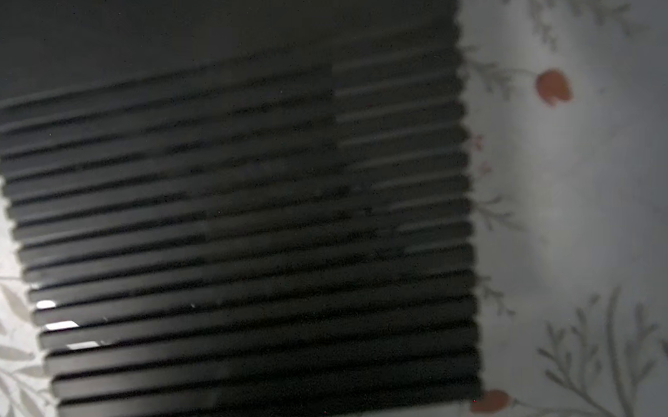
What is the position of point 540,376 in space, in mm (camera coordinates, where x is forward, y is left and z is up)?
(99, -43, -34)

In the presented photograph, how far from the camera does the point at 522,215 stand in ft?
0.304

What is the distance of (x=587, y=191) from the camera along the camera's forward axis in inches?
3.69

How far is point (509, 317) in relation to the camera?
9.6 cm

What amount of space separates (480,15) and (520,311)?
55 mm

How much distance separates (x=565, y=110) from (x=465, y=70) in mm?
20

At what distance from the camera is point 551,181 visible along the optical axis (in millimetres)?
92

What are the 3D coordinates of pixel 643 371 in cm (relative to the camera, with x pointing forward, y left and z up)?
(10.2, -6.3, -3.3)

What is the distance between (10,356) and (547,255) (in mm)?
117

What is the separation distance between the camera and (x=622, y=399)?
0.337 feet

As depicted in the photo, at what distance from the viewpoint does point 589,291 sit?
9.7 cm

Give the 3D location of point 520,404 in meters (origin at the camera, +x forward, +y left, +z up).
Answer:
(0.100, -0.039, -0.040)

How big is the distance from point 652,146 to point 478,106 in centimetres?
3.4

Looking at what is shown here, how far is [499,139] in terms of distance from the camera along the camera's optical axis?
89 mm

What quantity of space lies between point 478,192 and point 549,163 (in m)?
0.014

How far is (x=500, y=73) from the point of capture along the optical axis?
0.087 m

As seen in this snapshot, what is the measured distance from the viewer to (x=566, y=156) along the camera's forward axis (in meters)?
0.092
